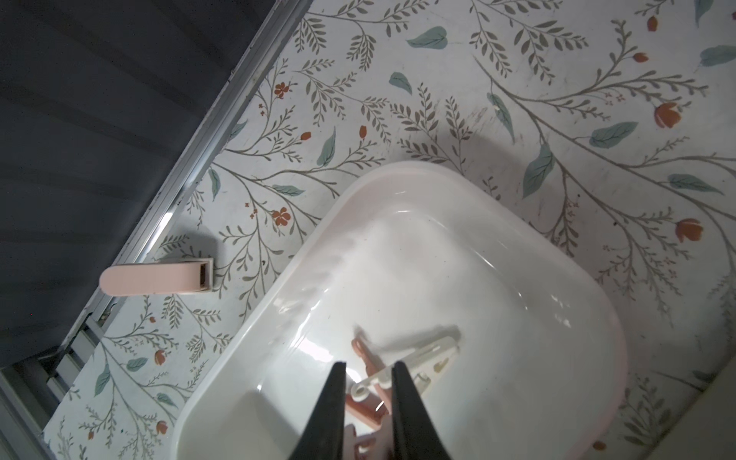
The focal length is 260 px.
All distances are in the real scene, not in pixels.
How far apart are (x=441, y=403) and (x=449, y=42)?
257mm

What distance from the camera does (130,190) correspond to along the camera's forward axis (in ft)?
0.900

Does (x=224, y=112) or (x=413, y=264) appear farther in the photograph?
(x=224, y=112)

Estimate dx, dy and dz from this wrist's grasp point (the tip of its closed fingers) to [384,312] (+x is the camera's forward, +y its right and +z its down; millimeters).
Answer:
(102, 13, 9)

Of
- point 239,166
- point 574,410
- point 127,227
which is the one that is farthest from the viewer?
point 127,227

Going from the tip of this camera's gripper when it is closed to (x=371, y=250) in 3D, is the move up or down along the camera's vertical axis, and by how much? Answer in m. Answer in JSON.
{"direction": "up", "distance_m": 0.035}

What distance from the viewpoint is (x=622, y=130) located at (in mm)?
179

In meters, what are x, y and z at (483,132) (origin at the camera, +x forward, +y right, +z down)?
(0.196, 0.088, -0.069)

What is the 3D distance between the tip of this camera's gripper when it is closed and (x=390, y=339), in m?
0.105

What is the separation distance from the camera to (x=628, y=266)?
17.3 cm

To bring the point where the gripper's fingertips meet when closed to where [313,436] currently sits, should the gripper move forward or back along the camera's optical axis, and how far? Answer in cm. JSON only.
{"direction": "back", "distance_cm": 3.2}

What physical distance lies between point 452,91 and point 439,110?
17mm

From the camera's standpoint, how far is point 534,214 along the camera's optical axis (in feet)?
0.610

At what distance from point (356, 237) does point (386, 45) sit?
0.151 metres

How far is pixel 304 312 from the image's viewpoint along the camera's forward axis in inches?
8.01

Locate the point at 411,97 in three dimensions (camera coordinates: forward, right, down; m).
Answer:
(0.207, 0.035, -0.100)

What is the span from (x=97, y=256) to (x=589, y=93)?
488 millimetres

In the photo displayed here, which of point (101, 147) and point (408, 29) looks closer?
point (408, 29)

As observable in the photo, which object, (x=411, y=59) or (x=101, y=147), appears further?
(x=101, y=147)

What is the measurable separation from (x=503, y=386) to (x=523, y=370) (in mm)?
18

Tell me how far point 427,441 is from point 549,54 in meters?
0.244

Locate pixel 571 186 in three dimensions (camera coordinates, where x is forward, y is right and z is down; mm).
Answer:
(183, 145, -29)

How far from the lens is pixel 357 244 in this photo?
200 mm

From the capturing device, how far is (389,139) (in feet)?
0.684

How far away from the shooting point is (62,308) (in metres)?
0.288

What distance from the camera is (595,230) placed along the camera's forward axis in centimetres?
17.8

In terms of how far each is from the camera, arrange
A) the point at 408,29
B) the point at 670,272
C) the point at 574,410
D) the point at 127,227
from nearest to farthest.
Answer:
the point at 574,410
the point at 670,272
the point at 408,29
the point at 127,227
